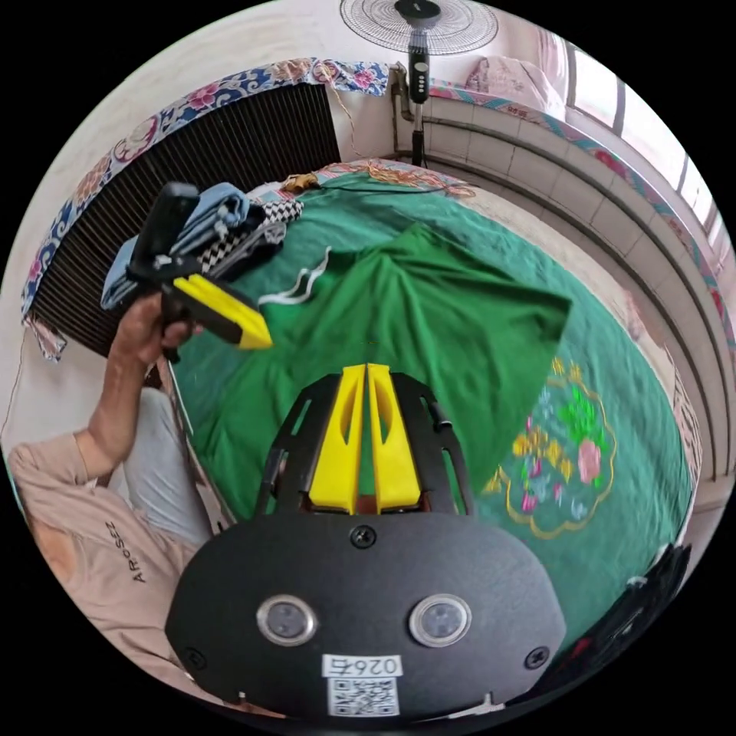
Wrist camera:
range to the spot at (517, 321) (centimetres): 37.9
the spot at (505, 331) depth value (centimetres): 37.6
the spot at (501, 322) or the spot at (290, 283) in front: spot at (501, 322)
